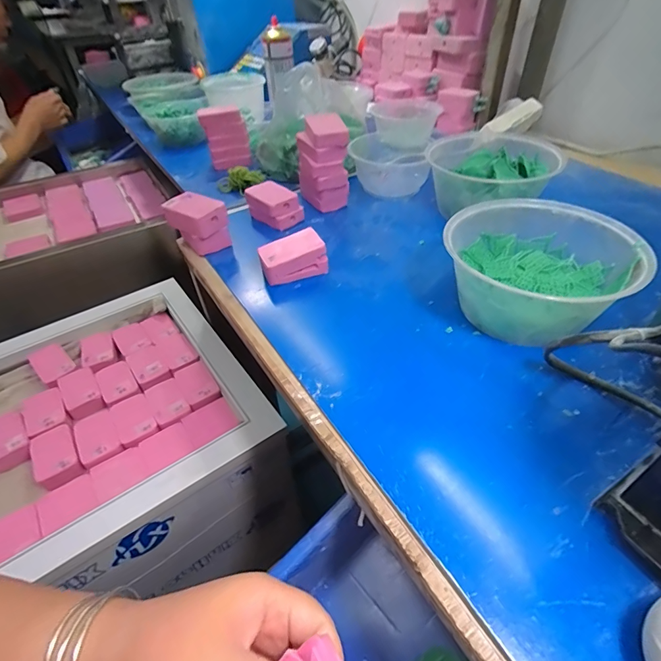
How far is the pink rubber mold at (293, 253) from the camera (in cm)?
45.7
